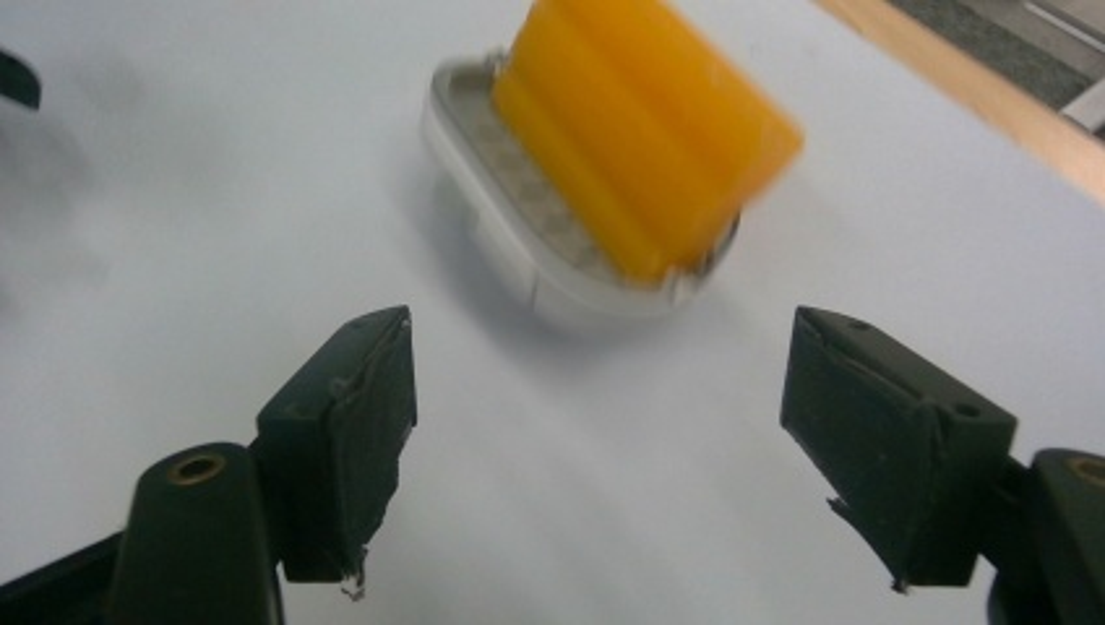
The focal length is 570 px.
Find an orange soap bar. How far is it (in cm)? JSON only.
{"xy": [658, 139], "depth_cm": 18.6}
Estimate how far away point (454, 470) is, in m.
0.208
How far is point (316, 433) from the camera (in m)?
0.065
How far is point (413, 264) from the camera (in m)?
0.242
